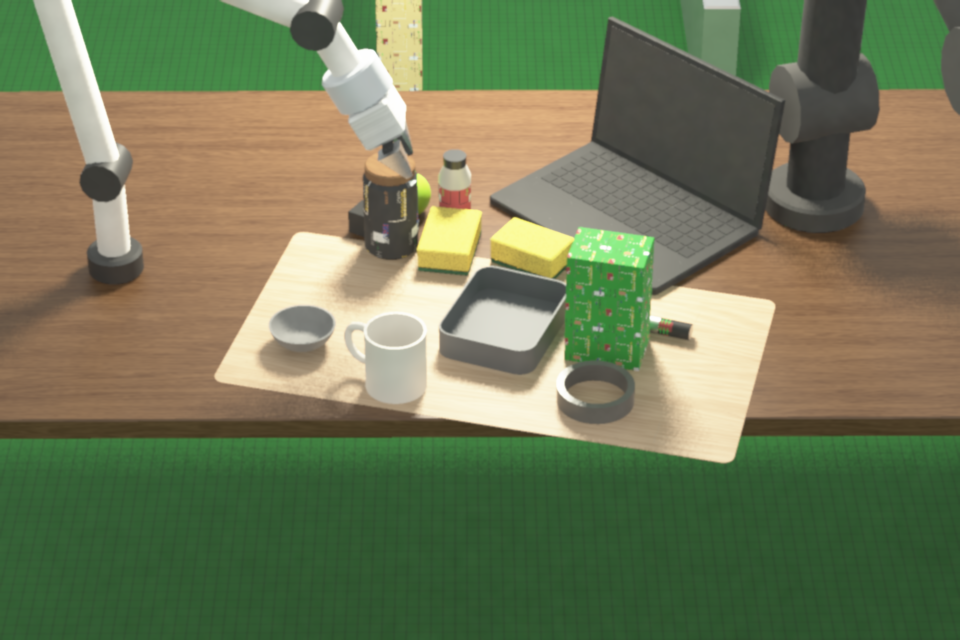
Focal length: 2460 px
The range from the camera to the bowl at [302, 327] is 3.04 metres.
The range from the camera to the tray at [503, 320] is 3.05 metres.
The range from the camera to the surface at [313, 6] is 2.87 metres.
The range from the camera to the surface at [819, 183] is 3.20 metres.
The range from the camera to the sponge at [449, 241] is 3.14 metres.
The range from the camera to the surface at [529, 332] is 3.03 metres.
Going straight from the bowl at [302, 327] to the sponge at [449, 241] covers 0.23 metres.
